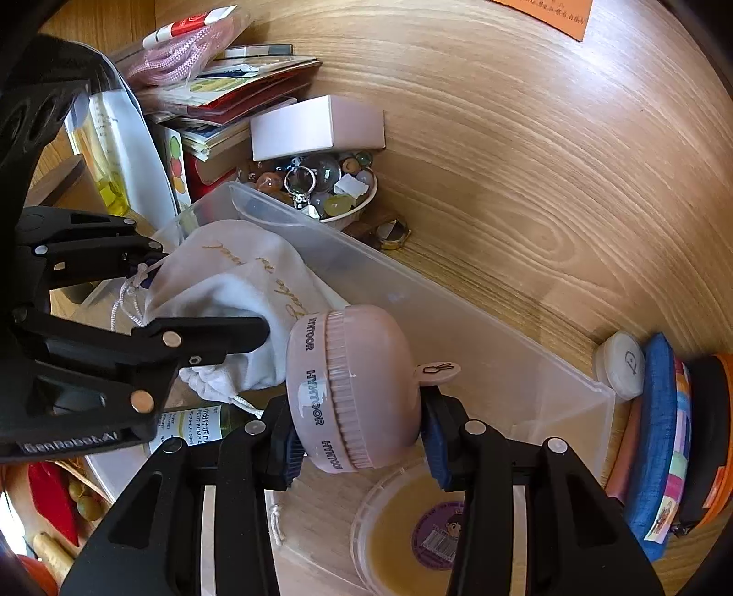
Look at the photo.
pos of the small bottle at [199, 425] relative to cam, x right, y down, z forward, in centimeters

(-7.3, 5.5, 10.5)

